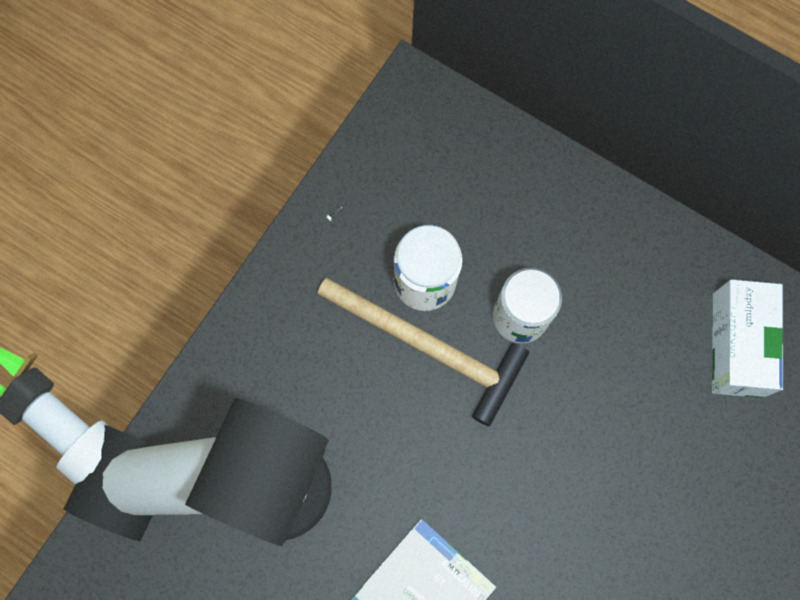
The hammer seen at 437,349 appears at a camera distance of 1.28 m.
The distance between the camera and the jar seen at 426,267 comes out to 1.20 m.
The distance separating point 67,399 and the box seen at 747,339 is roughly 1.40 m.
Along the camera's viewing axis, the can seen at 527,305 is 1.21 m out.
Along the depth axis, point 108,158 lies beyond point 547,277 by 0.98 m.
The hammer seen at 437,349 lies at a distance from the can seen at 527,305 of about 0.14 m.
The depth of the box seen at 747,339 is 1.24 m.
